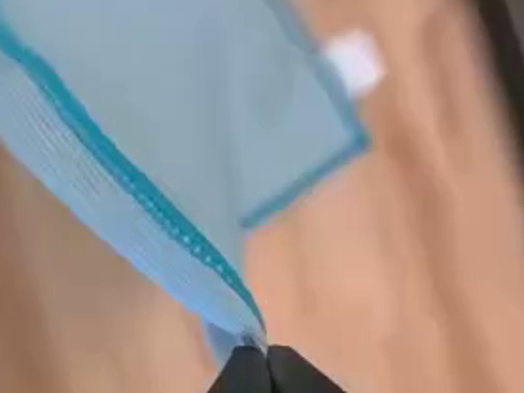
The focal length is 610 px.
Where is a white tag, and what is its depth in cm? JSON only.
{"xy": [352, 53], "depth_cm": 38.2}
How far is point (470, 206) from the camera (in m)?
0.394
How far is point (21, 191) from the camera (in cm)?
32.5
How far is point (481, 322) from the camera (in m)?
0.388
